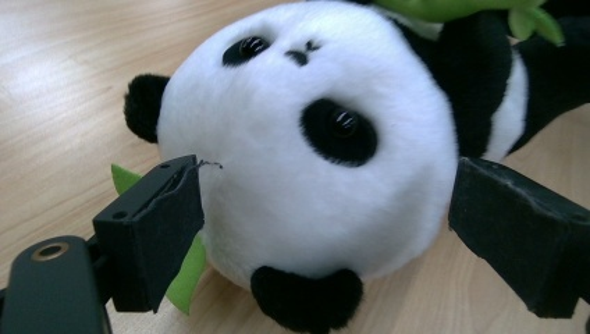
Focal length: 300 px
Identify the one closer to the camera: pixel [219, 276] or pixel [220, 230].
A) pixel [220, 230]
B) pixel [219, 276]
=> A
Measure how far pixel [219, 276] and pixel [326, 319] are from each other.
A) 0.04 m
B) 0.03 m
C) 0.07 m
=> C
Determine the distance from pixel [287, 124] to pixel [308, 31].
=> 0.04 m
